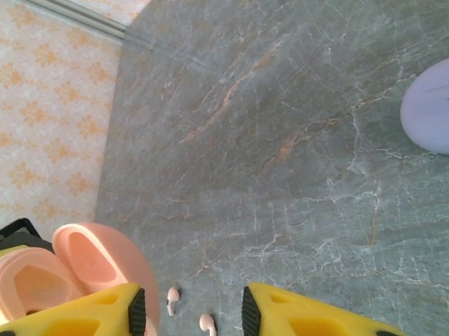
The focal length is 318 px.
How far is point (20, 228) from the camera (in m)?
0.180
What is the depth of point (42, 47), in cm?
73.3
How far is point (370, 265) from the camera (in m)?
0.191
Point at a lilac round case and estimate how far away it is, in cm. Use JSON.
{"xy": [428, 108], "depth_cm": 16.0}
